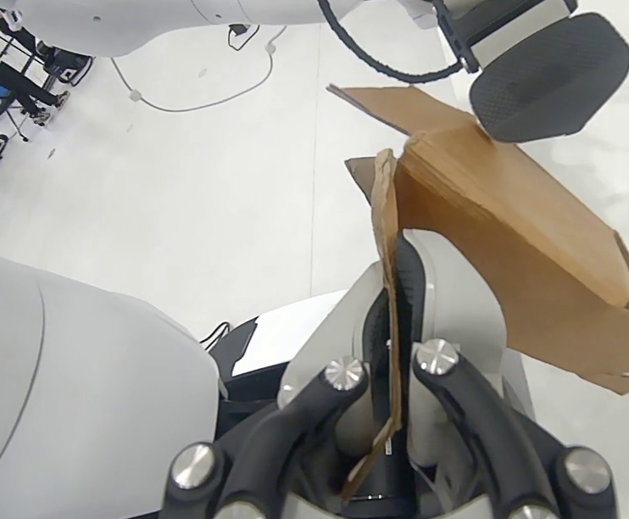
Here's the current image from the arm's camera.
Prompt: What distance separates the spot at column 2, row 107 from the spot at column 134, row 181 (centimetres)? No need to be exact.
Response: 354 cm.

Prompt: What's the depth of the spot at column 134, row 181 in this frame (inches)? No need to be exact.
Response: 105 in.

